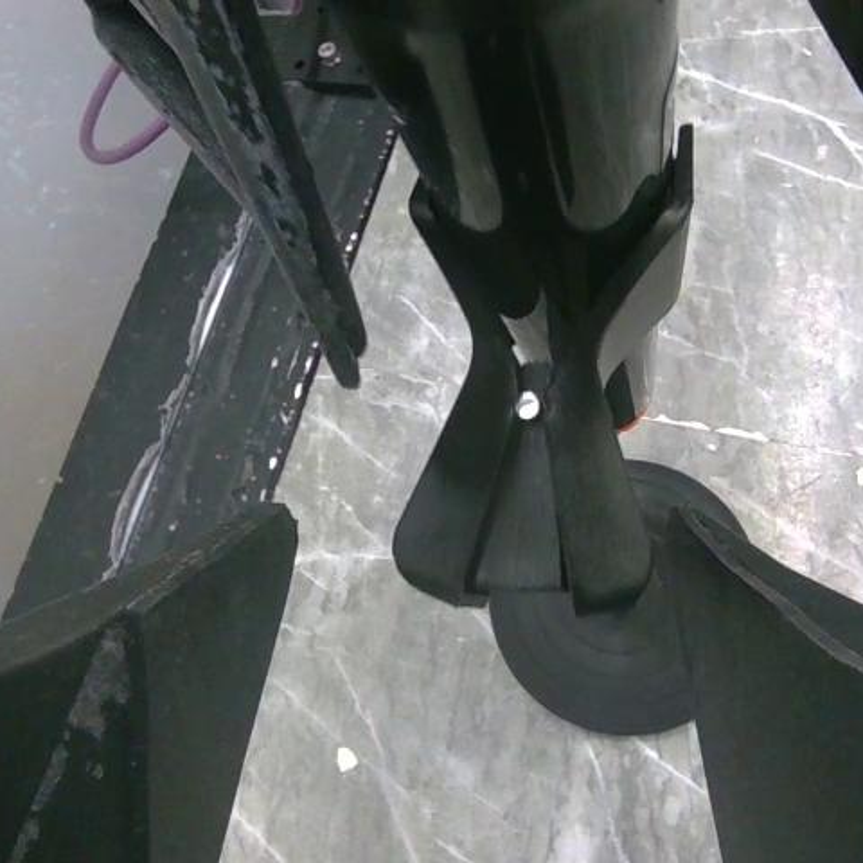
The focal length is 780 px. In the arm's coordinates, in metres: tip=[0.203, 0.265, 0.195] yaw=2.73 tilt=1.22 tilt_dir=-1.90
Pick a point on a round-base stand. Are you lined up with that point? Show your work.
Round-base stand: at (597, 664)
Where the gripper would land, going straight down: (473, 525)
Gap right in the picture ≈ 0.005 m
Gap up in the picture ≈ -0.017 m
Picture right, in the arm's axes = (cos(yaw), sin(yaw)) = (cos(2.73), sin(2.73)) = (-0.916, 0.400)
Picture up, in the arm's axes = (-sin(yaw), cos(yaw)) = (-0.400, -0.916)
Move = gap right × picture right + gap up × picture up = 0.005 × (-0.916, 0.400) + (-0.017) × (-0.400, -0.916) = (0.002, 0.018) m
New position = tip + move = (0.203, 0.265) + (0.002, 0.018) = (0.205, 0.283) m
Length of the move = √(0.002² + 0.018²) = 0.018 m
Lined up (within 0.02 m)? 0.018 < 0.02, so yes
